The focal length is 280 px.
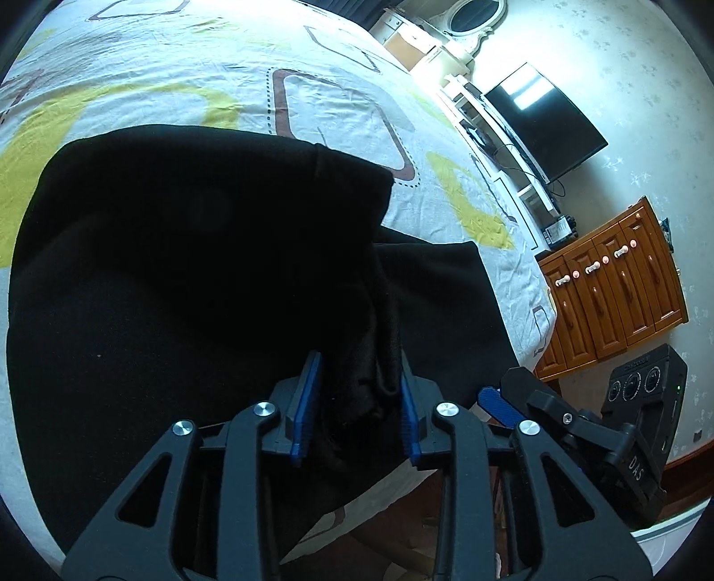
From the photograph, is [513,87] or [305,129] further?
[513,87]

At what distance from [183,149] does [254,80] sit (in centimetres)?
24.7

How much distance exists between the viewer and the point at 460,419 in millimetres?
70

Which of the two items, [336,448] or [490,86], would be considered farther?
[490,86]

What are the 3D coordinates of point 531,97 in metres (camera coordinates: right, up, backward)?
(1.149, 1.256, -1.196)

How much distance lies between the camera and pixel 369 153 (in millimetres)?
302

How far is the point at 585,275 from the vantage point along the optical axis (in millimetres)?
1014

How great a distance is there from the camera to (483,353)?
23.9 cm

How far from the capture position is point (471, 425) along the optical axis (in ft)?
0.219

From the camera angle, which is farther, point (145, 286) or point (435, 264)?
point (435, 264)

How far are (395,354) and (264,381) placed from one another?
0.212 ft

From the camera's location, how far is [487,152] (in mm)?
1480

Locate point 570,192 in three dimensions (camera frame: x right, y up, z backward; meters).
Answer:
(1.378, 0.622, -1.290)

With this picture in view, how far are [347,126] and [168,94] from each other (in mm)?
220

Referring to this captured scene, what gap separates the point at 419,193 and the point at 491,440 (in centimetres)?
31.5

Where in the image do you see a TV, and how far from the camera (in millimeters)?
(545, 121), 1161 millimeters

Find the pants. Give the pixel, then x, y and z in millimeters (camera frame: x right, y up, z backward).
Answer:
(201, 268), at (-74, 10, -118)

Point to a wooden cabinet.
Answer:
(612,291)

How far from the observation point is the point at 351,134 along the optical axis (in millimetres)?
300

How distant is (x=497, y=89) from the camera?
1.386 m
